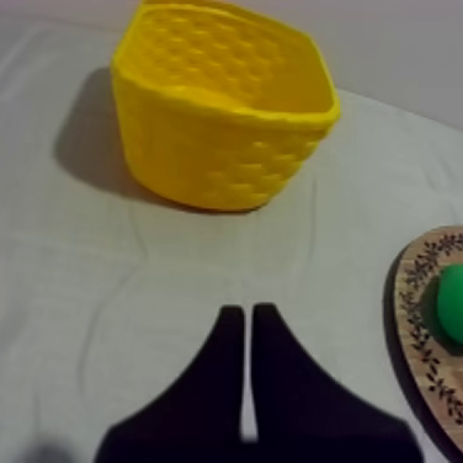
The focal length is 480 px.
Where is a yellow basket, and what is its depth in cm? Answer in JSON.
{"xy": [208, 160], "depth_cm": 36.6}
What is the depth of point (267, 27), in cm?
49.8
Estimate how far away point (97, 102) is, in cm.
49.9
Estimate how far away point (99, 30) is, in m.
0.634
